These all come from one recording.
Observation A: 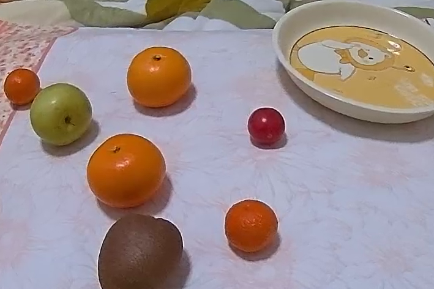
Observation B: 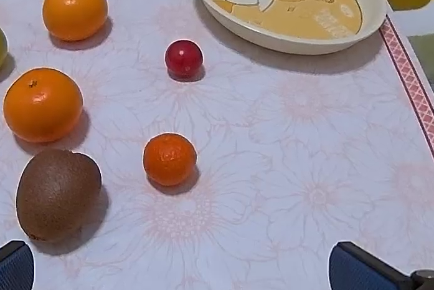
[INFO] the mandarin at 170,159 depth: 31 centimeters
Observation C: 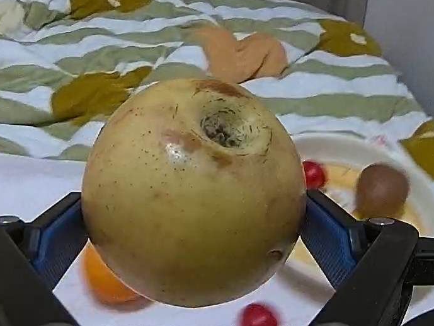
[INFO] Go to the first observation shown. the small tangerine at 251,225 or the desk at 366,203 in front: the small tangerine
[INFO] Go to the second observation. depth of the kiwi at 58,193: 27 centimeters
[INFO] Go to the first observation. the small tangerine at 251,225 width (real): 4 centimeters
